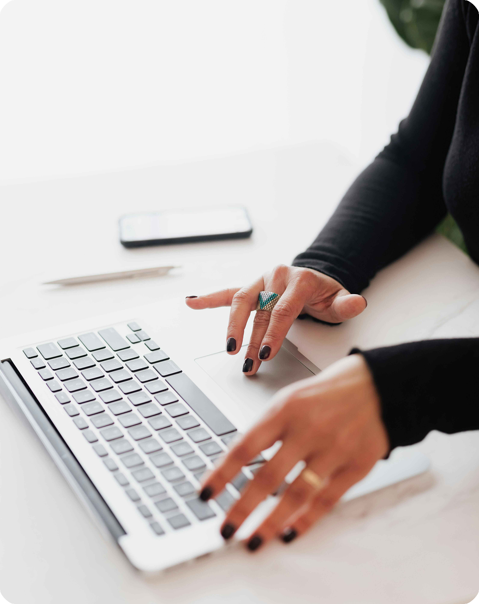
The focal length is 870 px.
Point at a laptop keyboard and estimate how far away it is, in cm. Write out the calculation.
Pixel: (141, 420)
Endpoints: (69, 339), (223, 509)
Apparent size = sqrt((223 - 69)**2 + (509 - 339)**2) = 229 px
True size ~ 18.4 cm
Depth = focal length * true size / apparent size = 870 * 18.4 / 229 = 69.9 cm
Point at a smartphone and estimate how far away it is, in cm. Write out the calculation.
Pixel: (185, 226)
Endpoints: (120, 231), (249, 221)
Apparent size = sqrt((249 - 120)**2 + (231 - 221)**2) = 129 px
True size ~ 14.7 cm
Depth = focal length * true size / apparent size = 870 * 14.7 / 129 = 99.1 cm
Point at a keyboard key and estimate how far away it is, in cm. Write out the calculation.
Pixel: (200, 404)
Endpoints: (160, 363), (228, 432)
Apparent size = sqrt((228 - 160)**2 + (432 - 363)**2) = 97 px
True size ~ 7.9 cm
Depth = focal length * true size / apparent size = 870 * 7.9 / 97 = 70.9 cm
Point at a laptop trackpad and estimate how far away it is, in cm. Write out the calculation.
Pixel: (257, 382)
Endpoints: (196, 361), (311, 376)
Apparent size = sqrt((311 - 196)**2 + (376 - 361)**2) = 116 px
True size ~ 10.2 cm
Depth = focal length * true size / apparent size = 870 * 10.2 / 116 = 76.5 cm
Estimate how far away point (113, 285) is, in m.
0.893
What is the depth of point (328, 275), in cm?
87.4
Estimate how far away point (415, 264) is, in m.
0.956
